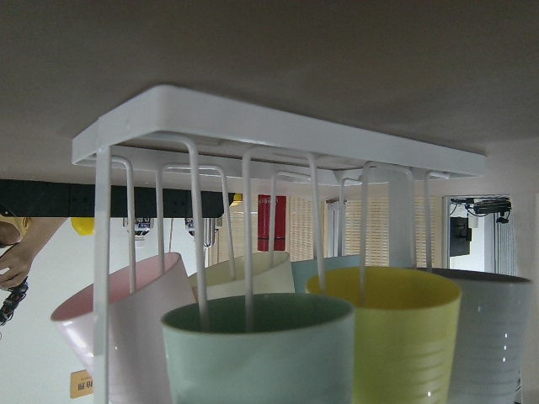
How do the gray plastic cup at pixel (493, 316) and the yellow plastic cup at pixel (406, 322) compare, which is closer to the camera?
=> Going with the yellow plastic cup.
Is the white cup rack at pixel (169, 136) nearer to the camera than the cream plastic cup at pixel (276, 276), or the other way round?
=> The white cup rack, by the look of it.
